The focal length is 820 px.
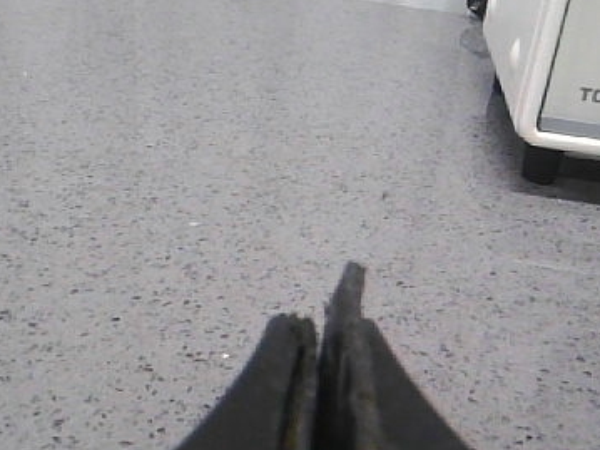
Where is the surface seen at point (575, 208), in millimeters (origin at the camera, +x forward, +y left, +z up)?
(375, -127, 8)

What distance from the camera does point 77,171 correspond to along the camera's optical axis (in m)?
0.358

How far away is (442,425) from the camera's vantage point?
0.088 meters

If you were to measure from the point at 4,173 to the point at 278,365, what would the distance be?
0.909 feet

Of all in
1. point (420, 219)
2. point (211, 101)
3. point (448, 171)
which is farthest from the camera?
point (211, 101)

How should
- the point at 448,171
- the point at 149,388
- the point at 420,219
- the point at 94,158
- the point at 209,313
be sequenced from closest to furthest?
the point at 149,388 → the point at 209,313 → the point at 420,219 → the point at 94,158 → the point at 448,171

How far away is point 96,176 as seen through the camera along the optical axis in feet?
1.164

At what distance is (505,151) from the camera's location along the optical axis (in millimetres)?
431

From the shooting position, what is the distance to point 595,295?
0.307 m

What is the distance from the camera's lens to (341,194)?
36.3 centimetres

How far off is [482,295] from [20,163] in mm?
203

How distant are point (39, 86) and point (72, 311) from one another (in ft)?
0.717

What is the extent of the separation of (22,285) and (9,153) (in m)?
0.111

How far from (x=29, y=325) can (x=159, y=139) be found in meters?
0.158

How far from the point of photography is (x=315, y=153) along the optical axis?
1.321 feet

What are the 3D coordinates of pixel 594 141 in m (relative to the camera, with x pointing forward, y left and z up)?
(0.361, -0.131, 0.037)

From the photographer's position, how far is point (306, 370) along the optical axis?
0.360 ft

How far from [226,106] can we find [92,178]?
0.387ft

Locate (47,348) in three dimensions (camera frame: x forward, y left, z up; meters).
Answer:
(0.248, 0.074, -0.036)

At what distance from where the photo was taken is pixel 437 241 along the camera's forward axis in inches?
13.13

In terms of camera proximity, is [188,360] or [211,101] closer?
[188,360]

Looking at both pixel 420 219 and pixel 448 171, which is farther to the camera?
pixel 448 171

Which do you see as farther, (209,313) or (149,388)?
(209,313)
